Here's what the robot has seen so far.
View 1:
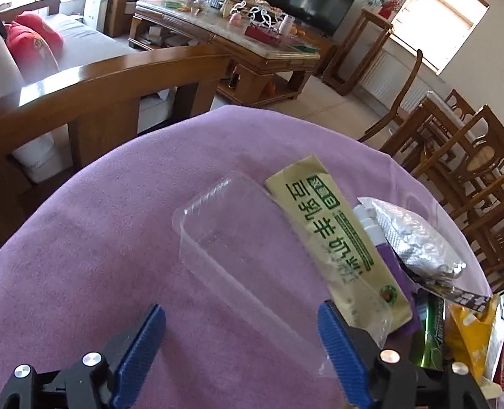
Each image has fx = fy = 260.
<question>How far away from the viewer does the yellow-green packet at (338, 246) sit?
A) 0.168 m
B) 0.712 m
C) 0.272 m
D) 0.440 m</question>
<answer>A</answer>
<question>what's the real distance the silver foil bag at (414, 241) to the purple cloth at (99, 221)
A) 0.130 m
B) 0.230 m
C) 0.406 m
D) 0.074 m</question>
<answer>B</answer>
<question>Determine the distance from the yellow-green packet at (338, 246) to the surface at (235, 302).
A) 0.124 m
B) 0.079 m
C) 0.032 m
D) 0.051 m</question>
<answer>B</answer>
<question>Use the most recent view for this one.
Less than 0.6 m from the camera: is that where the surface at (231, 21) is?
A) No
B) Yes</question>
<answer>A</answer>
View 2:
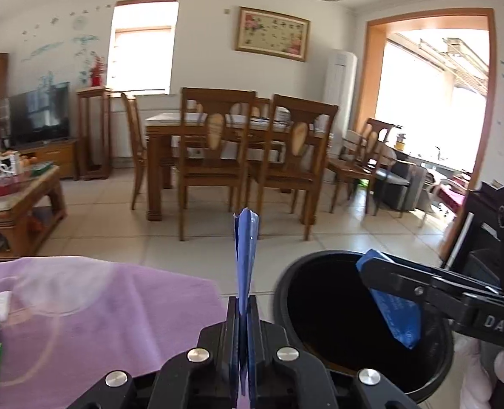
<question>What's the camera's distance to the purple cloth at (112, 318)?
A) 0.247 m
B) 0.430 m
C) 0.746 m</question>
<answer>A</answer>
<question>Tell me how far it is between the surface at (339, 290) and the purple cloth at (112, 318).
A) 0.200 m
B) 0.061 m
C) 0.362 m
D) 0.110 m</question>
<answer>C</answer>
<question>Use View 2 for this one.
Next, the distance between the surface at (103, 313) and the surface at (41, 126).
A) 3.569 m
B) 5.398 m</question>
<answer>A</answer>
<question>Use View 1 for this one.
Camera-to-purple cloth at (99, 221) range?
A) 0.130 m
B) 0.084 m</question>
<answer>A</answer>
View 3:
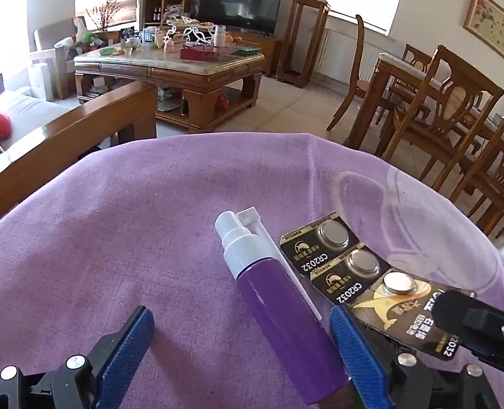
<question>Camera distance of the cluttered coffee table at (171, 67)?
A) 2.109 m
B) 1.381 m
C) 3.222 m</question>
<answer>B</answer>
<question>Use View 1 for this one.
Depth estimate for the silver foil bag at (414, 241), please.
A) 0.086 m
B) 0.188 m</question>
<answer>B</answer>
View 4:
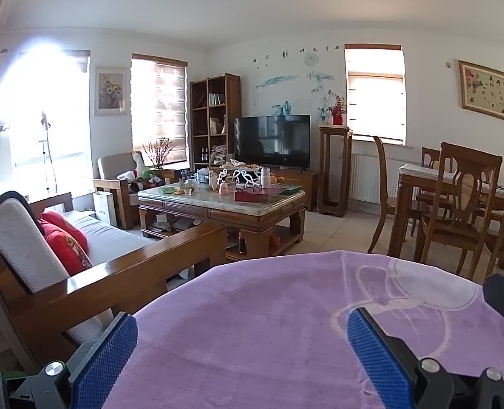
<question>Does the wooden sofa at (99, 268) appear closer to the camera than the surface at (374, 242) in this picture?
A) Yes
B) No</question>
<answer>A</answer>
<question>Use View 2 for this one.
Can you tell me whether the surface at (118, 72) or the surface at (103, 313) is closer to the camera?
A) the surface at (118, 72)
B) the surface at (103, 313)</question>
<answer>B</answer>
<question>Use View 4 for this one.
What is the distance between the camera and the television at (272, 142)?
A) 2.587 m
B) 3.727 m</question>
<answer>B</answer>
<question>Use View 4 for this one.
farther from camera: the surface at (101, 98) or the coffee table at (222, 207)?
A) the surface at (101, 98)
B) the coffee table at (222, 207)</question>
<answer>A</answer>
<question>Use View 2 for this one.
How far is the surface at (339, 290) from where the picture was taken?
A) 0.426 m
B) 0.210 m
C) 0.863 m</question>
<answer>A</answer>
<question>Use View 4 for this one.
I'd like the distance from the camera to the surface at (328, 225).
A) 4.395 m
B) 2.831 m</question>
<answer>B</answer>
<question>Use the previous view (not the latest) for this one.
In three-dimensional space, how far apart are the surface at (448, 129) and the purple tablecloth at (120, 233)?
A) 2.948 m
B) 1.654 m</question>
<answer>B</answer>
